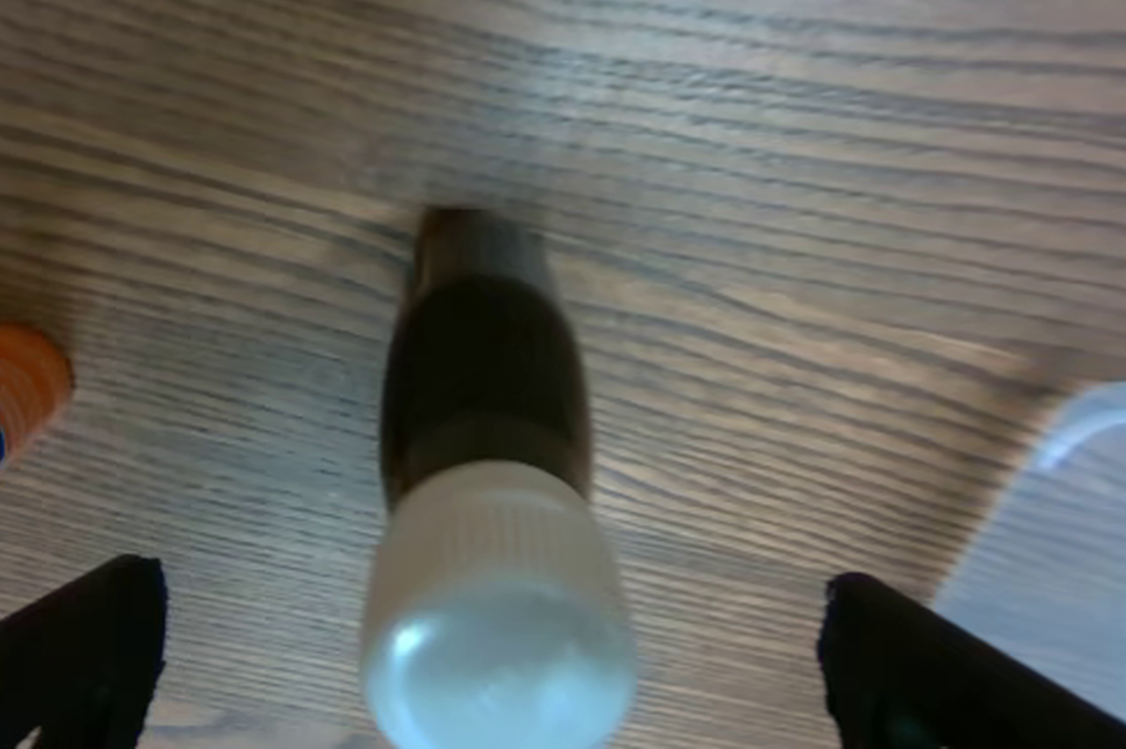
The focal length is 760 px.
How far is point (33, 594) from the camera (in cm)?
20.5
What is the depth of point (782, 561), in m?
0.21
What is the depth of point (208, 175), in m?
0.17
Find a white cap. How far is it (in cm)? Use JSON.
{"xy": [501, 664], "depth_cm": 7.5}
